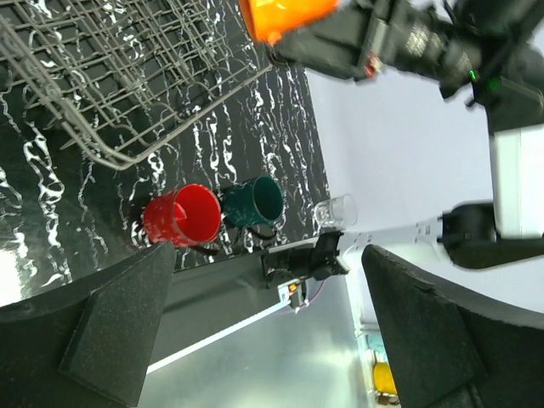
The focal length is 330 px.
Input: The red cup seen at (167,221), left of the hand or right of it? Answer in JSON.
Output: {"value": "left"}
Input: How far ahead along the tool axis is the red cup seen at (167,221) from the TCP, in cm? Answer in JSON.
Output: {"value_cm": 19.8}
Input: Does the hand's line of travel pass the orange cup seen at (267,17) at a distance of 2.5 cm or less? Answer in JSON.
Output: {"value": true}
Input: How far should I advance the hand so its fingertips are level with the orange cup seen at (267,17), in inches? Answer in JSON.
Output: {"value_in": 9.2}
